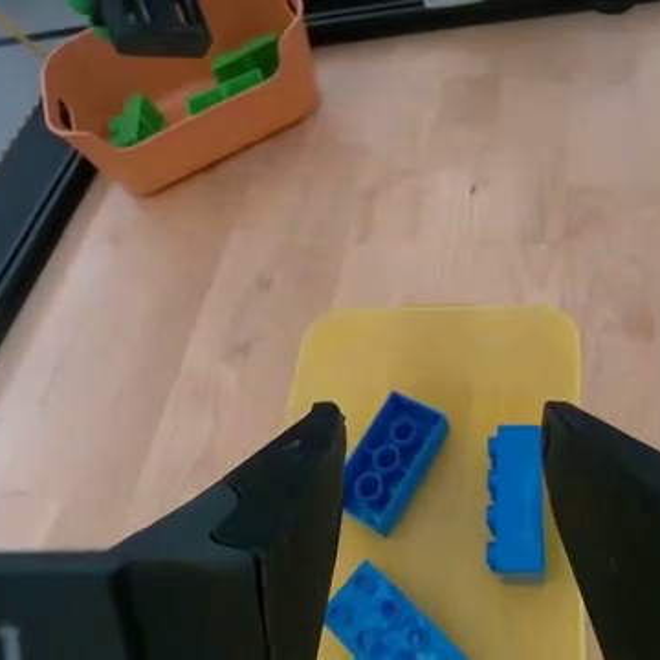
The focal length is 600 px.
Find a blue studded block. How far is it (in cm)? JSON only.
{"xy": [516, 552], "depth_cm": 24.0}
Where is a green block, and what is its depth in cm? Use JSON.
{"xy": [206, 99], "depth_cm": 47.7}
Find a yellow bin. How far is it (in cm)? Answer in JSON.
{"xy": [483, 360], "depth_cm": 29.8}
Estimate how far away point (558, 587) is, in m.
0.258
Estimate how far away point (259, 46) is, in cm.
48.8
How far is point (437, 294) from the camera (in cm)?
35.8
